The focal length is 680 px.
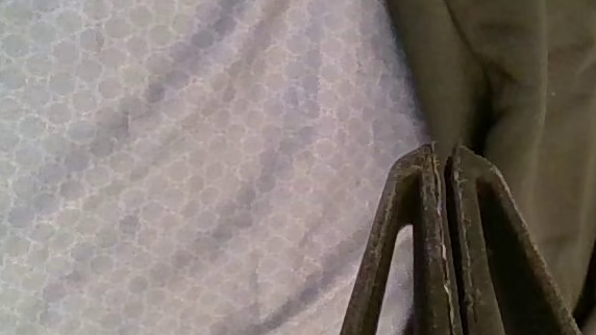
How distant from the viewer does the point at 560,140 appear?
0.923 ft

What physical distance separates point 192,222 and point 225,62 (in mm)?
54

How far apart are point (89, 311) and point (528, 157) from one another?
16.1cm

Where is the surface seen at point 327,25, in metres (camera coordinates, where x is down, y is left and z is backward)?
(-0.049, -0.011, -0.238)

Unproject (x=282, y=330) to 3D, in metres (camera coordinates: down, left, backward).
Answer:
(0.063, 0.006, -0.262)

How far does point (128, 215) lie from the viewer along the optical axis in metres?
0.223

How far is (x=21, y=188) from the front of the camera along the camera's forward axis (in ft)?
0.684

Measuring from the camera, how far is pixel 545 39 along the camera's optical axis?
0.236 m

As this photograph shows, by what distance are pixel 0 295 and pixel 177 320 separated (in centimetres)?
5.7

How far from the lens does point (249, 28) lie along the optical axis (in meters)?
0.223

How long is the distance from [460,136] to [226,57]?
93 millimetres

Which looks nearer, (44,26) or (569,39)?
(44,26)

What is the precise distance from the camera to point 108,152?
0.707 feet

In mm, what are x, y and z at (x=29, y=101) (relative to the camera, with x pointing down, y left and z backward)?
(-19, 75, -203)

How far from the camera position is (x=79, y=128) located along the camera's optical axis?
210 millimetres

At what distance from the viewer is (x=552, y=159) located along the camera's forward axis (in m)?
0.282

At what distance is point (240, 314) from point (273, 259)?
2.4 centimetres

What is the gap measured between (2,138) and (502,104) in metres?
0.164

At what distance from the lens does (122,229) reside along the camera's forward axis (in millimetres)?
224
